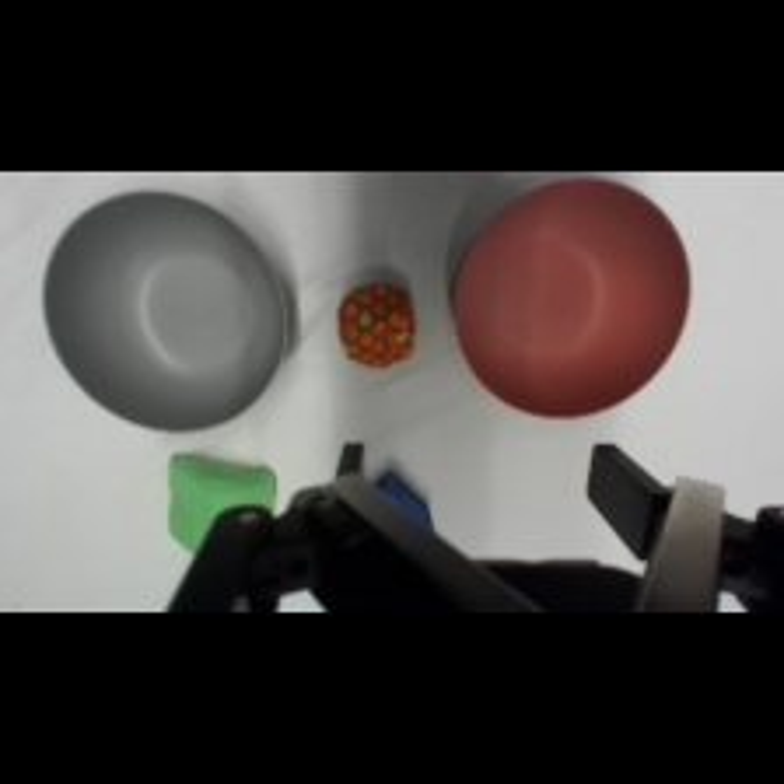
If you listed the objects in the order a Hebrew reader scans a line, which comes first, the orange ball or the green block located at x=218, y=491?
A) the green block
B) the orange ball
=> B
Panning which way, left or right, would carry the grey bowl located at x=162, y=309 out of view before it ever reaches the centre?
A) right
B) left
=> A
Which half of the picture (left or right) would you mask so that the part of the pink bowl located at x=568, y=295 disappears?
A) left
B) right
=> B
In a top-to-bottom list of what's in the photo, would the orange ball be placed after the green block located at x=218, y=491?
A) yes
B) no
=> B
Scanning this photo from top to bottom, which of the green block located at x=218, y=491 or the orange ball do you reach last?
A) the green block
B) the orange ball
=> A
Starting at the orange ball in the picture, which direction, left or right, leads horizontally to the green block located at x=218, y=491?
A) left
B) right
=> A
